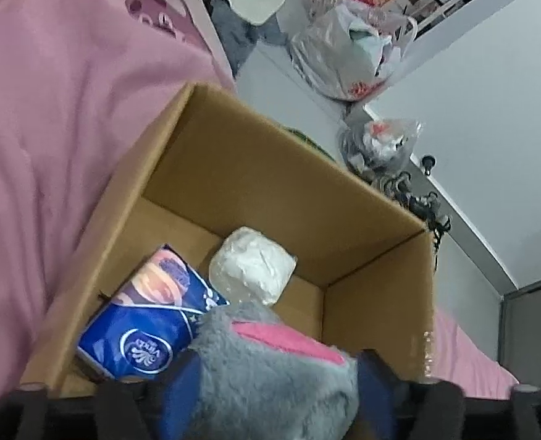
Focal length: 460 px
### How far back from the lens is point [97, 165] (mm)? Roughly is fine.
250 mm

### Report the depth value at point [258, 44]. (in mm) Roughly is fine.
1198 mm

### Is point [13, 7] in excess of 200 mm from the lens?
yes

